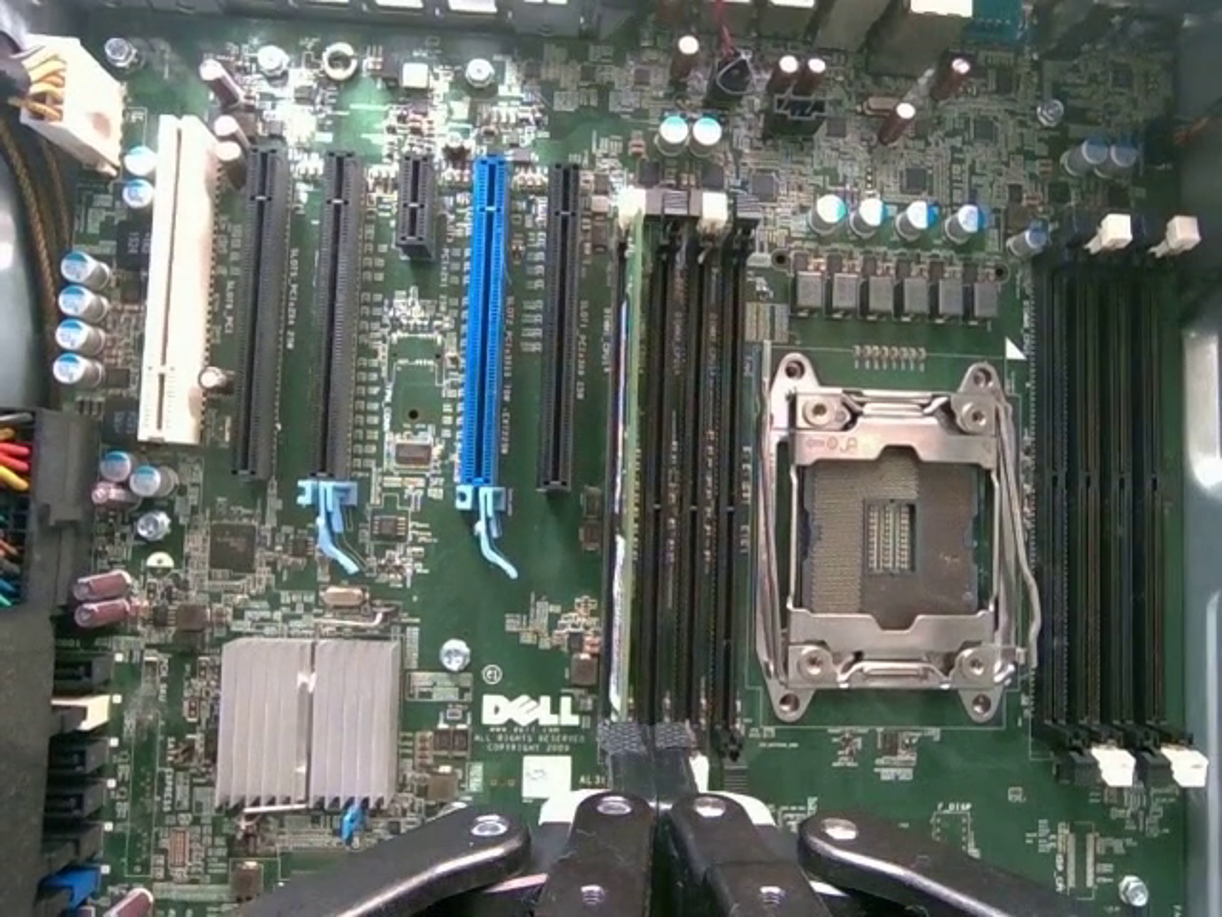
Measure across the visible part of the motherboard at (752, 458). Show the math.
Actual size ~ 30.6 cm
Opposite edges: (100, 463), (1179, 456)
Apparent size = sqrt((1179 - 100)**2 + (463 - 456)**2) = 1079 px
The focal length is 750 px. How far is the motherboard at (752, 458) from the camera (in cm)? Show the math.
Depth = focal length * actual size / apparent size = 750 * 30.6 / 1079 = 21.3 cm
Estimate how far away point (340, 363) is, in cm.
20.4
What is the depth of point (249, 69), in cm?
21.2
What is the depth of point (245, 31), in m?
0.212
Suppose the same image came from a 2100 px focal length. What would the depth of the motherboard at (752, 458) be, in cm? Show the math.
Depth = focal length * actual size / apparent size = 2100 * 30.6 / 1079 = 59.6 cm
